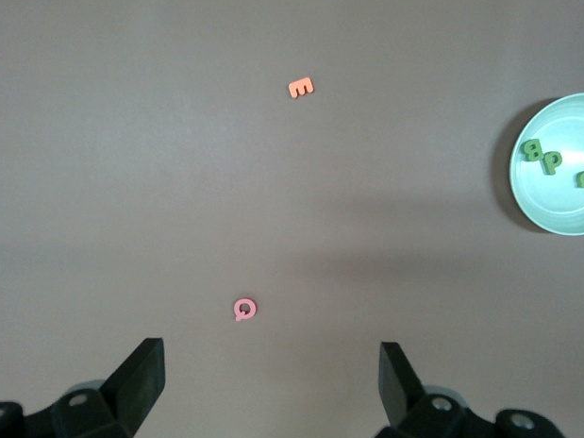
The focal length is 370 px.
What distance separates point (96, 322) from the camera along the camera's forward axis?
1.839ft

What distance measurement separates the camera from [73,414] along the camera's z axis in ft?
0.33

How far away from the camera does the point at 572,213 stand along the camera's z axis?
53.2cm

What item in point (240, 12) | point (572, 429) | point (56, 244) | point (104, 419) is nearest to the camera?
point (104, 419)

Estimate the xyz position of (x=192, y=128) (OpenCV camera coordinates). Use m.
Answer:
(-0.141, -0.128, 0.521)

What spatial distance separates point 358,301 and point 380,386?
41.9 centimetres

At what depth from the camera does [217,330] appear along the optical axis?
1.847 ft

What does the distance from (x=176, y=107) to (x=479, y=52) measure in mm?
433

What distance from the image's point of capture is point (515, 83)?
51.4 centimetres

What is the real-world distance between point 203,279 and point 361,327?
0.25 metres

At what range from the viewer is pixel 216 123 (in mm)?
520

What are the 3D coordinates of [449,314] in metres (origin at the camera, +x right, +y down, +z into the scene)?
(0.244, 0.148, 0.560)

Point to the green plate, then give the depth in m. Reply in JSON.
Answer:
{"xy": [567, 193], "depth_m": 0.530}

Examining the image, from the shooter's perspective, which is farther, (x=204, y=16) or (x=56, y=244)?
(x=56, y=244)

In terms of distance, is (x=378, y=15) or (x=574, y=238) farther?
(x=574, y=238)

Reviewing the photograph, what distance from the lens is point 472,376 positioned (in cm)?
57.4

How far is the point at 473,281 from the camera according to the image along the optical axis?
1.815 ft

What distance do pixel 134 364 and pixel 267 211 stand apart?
0.41 m
